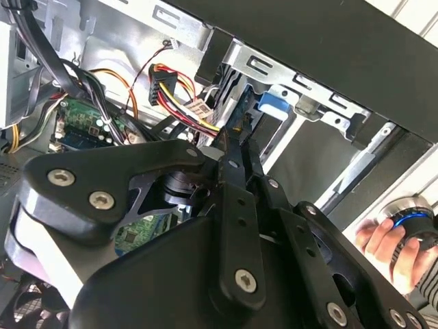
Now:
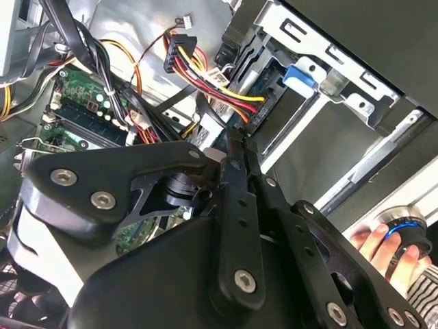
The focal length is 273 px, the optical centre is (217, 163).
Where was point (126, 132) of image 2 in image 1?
hidden
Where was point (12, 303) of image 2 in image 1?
[39, 320]
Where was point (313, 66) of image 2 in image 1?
[285, 92]
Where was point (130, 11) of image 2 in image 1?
[120, 39]
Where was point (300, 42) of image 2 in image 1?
[267, 74]
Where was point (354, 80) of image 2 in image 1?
[324, 102]
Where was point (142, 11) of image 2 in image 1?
[130, 38]
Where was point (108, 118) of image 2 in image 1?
[109, 140]
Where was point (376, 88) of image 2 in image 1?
[346, 108]
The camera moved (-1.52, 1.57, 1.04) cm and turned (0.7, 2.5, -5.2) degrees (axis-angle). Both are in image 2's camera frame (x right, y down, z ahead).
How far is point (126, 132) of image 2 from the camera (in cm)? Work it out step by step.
In image 1: hidden, so can't triangulate
Depth ≈ 30.8 cm
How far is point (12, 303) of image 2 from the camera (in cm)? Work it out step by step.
In image 1: (39, 320)
Lens distortion: small
Corrected for the turn = (39, 320) rotated by (-0.7, -2.5, 5.2) degrees = (6, 311)
Shift in y = 311 − 303 = 8 px, too small to triangulate
Depth ≈ 29.9 cm
